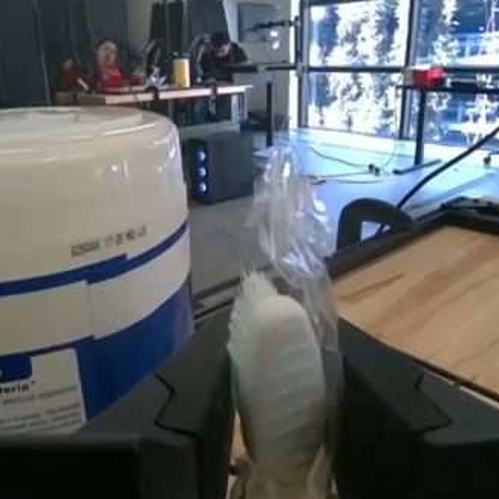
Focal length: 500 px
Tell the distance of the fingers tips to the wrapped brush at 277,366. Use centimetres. 2.9 centimetres
